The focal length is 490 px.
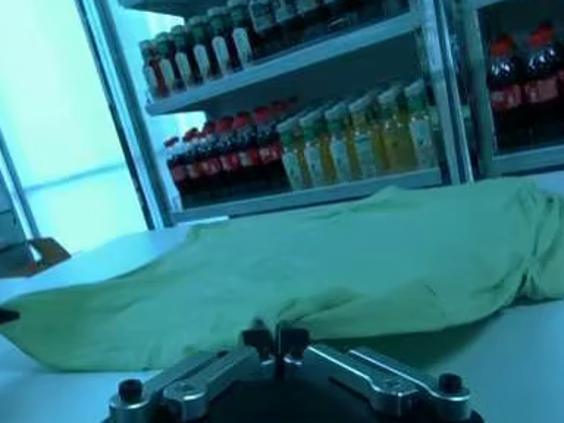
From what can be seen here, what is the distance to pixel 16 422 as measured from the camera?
0.38 m

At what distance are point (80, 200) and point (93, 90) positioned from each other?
69.1 cm

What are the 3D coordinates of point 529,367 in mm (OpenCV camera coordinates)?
(149, 95, 295)

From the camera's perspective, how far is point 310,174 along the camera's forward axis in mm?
1345

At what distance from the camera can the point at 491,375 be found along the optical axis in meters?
0.30

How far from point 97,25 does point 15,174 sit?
2.00 meters

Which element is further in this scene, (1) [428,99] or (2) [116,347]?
(1) [428,99]

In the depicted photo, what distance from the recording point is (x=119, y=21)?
232.3 cm

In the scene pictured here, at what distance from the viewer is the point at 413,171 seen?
1192 mm

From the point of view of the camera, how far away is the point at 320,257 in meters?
0.56

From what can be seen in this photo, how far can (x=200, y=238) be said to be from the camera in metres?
0.80

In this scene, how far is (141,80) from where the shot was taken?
2.36m

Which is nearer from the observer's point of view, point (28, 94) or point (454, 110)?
point (454, 110)

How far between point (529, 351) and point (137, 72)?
2.35m

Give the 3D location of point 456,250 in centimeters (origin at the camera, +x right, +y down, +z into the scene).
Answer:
(16.3, 3.7, 46.5)

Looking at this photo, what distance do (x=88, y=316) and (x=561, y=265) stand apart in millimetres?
470

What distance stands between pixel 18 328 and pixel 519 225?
509 millimetres

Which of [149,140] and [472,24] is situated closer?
[472,24]

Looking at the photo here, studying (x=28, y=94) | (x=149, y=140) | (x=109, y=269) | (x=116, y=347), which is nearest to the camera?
(x=116, y=347)

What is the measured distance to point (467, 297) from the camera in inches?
14.30

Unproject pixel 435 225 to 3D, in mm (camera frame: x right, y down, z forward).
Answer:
(170, 16, 548)

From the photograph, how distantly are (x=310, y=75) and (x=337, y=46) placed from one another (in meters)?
0.37

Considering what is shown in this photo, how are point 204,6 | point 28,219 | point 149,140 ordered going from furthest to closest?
point 28,219
point 149,140
point 204,6
